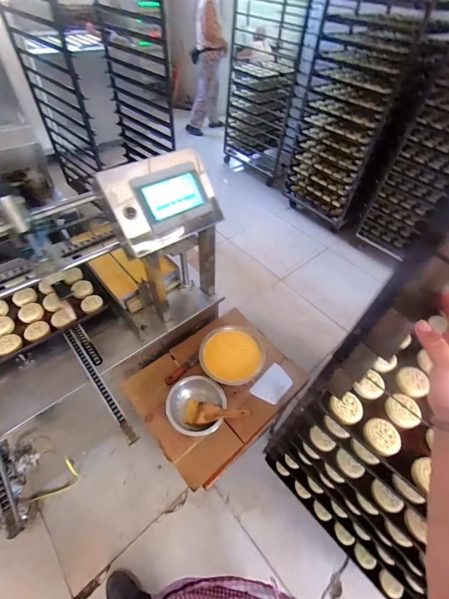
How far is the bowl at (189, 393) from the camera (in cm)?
89.7
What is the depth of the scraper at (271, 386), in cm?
99.4
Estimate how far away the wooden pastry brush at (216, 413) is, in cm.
87.9
